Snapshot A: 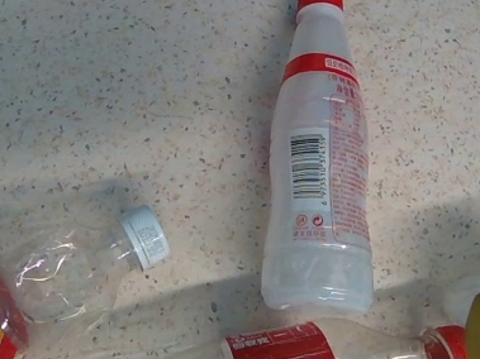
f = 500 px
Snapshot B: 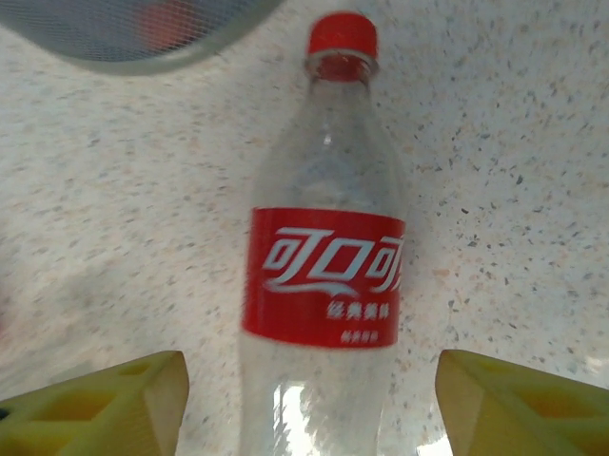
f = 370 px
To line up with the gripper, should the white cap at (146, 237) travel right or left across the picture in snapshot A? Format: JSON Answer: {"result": "right"}
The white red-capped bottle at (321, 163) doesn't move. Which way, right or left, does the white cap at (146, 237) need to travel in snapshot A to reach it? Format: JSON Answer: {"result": "right"}
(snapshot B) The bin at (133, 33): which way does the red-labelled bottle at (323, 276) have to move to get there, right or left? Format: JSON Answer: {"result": "left"}
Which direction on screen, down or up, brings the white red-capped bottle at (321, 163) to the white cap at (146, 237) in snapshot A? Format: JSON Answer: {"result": "down"}
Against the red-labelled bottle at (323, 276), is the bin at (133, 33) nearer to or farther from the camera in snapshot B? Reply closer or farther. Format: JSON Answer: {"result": "farther"}
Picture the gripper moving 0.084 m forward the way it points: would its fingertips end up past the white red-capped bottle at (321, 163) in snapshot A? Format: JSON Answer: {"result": false}
